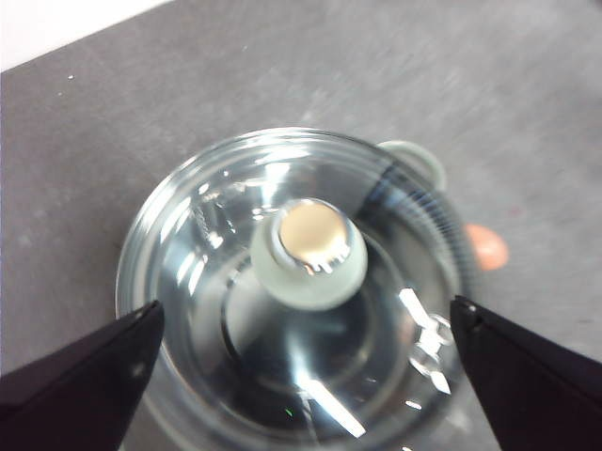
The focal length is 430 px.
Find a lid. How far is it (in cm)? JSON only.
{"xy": [306, 263], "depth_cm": 23.4}
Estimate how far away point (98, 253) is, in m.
0.425
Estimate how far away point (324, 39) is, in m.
0.593
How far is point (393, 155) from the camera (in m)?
0.350
